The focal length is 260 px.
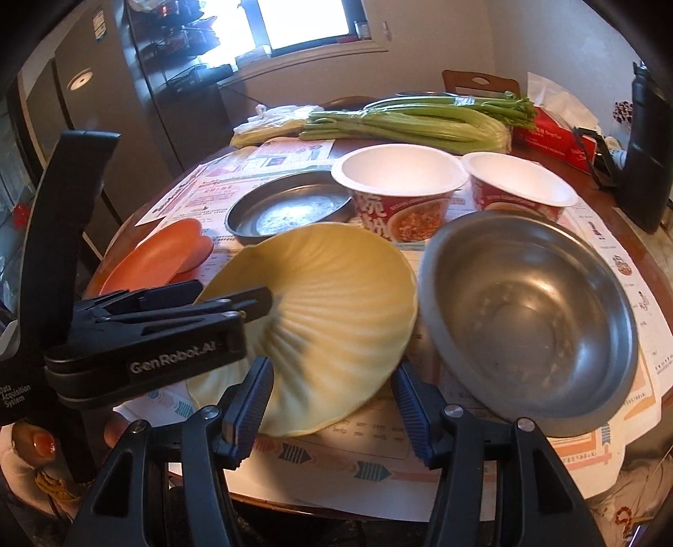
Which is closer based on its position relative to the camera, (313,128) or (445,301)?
(445,301)

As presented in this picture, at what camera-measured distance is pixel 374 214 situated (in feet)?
0.590

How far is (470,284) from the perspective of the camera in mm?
144

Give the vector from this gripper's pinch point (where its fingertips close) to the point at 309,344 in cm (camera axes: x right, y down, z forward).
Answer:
(-1.5, -0.7, 1.9)

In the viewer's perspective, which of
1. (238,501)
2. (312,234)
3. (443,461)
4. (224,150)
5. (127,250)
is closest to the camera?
(443,461)

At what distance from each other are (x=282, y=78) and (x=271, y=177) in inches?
46.21

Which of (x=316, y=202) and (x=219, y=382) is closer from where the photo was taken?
(x=219, y=382)

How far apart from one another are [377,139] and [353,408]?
0.436 metres

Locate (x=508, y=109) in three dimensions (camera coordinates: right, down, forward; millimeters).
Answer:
(276, -293, 257)

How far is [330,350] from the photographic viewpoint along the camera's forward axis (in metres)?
0.141

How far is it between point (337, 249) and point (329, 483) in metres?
0.141

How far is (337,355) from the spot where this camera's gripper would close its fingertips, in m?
0.008

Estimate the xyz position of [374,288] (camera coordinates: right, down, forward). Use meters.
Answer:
(0.024, -0.004, 0.151)

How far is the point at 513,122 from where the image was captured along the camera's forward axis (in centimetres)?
26.9

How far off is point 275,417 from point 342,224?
127 millimetres

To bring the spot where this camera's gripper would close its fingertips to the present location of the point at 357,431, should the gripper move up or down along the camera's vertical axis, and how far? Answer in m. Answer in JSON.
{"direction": "down", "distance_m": 0.032}

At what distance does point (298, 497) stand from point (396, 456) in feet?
0.171

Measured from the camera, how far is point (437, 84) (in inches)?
37.20

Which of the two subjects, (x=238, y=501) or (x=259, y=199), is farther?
(x=259, y=199)

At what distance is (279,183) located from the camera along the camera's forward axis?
0.290 meters

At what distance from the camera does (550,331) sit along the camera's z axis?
0.122 metres

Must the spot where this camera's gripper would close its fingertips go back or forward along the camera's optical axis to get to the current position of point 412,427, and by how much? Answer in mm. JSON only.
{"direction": "back", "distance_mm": 51}

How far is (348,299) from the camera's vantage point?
0.156 m

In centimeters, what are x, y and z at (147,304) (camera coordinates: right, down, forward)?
(-13.2, 0.7, 14.7)

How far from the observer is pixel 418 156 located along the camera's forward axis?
205 millimetres

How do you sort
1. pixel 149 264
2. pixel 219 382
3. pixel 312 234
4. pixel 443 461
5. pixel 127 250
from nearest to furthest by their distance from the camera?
pixel 443 461 < pixel 219 382 < pixel 312 234 < pixel 149 264 < pixel 127 250

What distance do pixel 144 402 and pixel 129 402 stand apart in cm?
2.0
